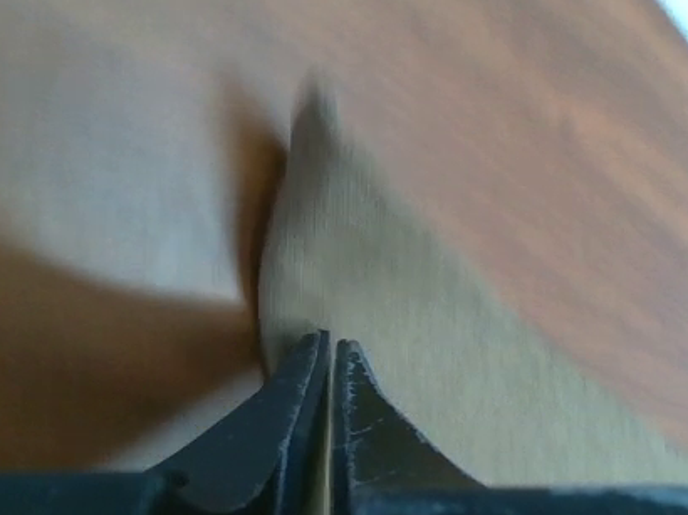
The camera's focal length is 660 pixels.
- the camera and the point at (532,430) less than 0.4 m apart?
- Yes.
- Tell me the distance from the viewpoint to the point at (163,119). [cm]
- 13 cm.
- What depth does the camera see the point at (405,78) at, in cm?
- 16 cm.
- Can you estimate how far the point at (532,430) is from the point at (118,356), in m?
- 0.14 m.
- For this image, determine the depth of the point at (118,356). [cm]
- 13 cm.
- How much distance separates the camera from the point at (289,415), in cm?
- 10 cm.
